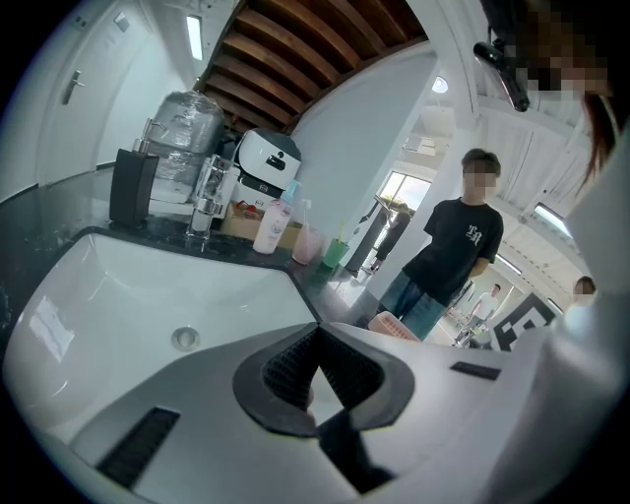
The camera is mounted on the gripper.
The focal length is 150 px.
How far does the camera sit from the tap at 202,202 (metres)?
It's about 0.169 metres away.
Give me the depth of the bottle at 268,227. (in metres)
The depth is 0.336 metres.
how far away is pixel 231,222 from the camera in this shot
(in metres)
Roughly 0.601 metres.
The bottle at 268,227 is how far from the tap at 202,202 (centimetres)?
My estimate is 17.4 centimetres.
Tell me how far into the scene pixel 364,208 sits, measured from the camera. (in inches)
Looks like 35.5 inches.
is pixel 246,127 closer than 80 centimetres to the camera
no
